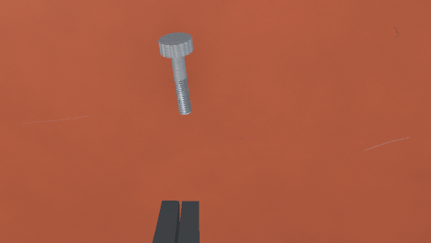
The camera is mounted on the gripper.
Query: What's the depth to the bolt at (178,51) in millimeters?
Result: 180 mm
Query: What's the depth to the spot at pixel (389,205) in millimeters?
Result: 243 mm
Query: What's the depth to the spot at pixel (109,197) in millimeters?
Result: 244 mm
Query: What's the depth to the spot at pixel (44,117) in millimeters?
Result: 216 mm
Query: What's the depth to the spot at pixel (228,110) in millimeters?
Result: 212 mm
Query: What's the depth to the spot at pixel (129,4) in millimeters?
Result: 184 mm
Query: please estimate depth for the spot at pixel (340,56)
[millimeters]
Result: 195 mm
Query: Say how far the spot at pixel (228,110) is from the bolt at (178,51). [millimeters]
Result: 45 mm
